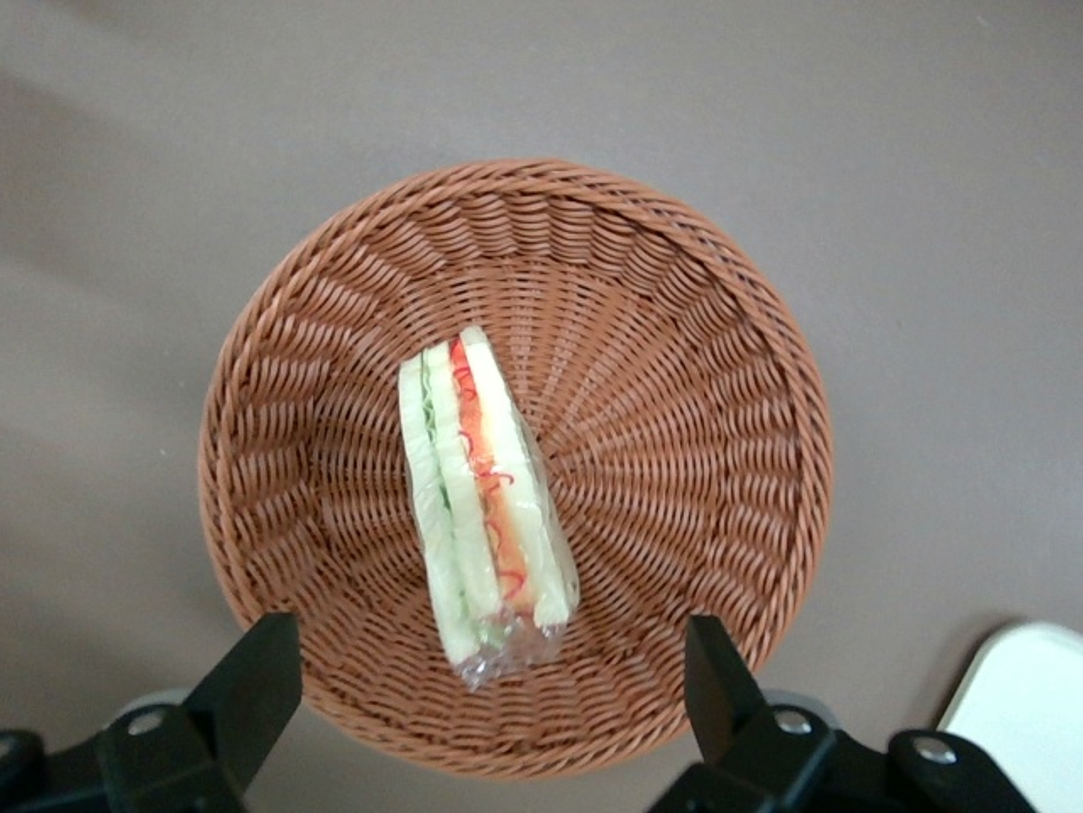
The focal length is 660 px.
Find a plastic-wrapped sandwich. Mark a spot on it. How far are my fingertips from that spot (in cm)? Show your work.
Where the fingertips would meet: pixel (497, 625), depth ≈ 16.3 cm
Plastic-wrapped sandwich: pixel (498, 558), depth ≈ 24.6 cm
Ahead = object depth − fingertip depth = 24.6 − 16.3 = 8.3 cm
Right of the fingertips ≈ -0.6 cm
Down from the fingertips ≈ 0.1 cm
Straight-line distance = √(ahead² + right² + down²) = √(8.3² + (-0.6)² + 0.1²) = 8.3 cm
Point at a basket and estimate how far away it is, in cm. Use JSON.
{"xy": [660, 368], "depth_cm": 33.8}
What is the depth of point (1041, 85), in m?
0.344
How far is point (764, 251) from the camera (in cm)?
34.9
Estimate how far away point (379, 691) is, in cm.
32.8
